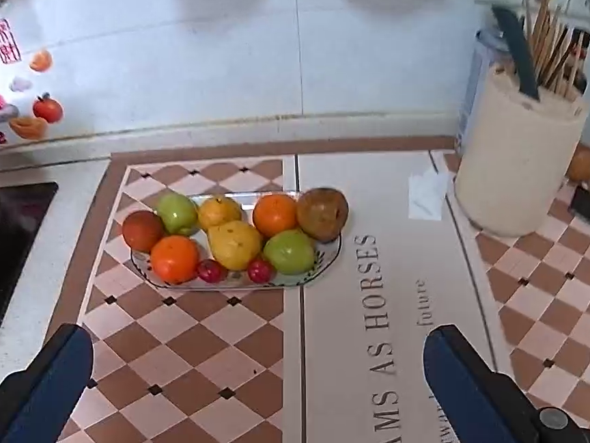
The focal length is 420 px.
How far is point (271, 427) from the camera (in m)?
0.403
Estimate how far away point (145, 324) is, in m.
0.504
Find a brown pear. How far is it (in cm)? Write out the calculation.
Pixel: (323, 214)
Opposite edges: (322, 187), (322, 242)
Apparent size = 242 - 187 = 55 px
Physical size ≈ 6.6 cm
Distance from the camera = focal length · physical size / apparent size = 420 · 6.6 / 55 = 50.4 cm
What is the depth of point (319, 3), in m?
0.542
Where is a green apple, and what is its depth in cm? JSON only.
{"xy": [291, 251], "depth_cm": 49.6}
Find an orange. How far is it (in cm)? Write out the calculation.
Pixel: (175, 260)
Opposite edges: (149, 263), (200, 256)
Apparent size = √((200 - 149)² + (263 - 256)²) = 51 px
Physical size ≈ 6.4 cm
Distance from the camera = focal length · physical size / apparent size = 420 · 6.4 / 51 = 52.7 cm
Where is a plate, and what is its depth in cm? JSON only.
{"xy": [328, 262], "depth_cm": 50.5}
